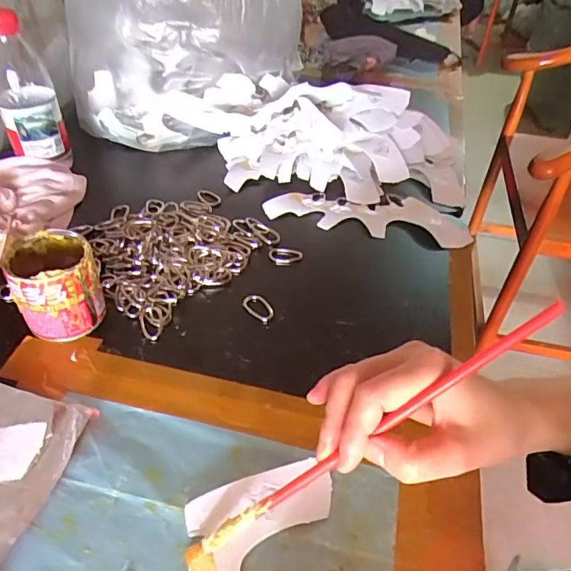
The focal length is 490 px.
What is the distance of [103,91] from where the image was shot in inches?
24.47

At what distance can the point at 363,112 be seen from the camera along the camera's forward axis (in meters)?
0.63

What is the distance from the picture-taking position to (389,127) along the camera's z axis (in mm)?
626

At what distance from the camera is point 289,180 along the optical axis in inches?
23.88

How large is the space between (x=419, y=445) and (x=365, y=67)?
80.3 centimetres

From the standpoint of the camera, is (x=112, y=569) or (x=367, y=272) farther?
(x=367, y=272)

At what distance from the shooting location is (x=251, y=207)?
1.898 ft

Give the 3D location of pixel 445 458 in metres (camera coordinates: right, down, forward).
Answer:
(0.082, 0.089, 0.254)

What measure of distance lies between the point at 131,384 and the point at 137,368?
16 mm

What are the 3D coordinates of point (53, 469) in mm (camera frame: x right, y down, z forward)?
(-157, 124, 333)

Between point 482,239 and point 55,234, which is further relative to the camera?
point 482,239

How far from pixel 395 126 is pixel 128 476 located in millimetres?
506

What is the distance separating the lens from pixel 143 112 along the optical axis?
24.29 inches

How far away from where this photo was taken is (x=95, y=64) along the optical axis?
598 mm

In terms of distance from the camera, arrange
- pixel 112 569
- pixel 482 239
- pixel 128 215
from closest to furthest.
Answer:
pixel 112 569, pixel 128 215, pixel 482 239

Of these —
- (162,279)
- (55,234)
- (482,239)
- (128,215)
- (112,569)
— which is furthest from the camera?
(482,239)

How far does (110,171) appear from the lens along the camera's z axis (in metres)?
0.70

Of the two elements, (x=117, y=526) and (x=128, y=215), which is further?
(x=128, y=215)

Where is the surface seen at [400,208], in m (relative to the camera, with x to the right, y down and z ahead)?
(0.134, -0.089, 0.573)

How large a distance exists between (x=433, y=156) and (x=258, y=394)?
0.43 meters

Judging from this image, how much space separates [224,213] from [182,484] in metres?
0.32

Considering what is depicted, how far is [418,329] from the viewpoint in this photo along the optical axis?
0.46m

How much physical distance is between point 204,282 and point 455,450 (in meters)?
0.28
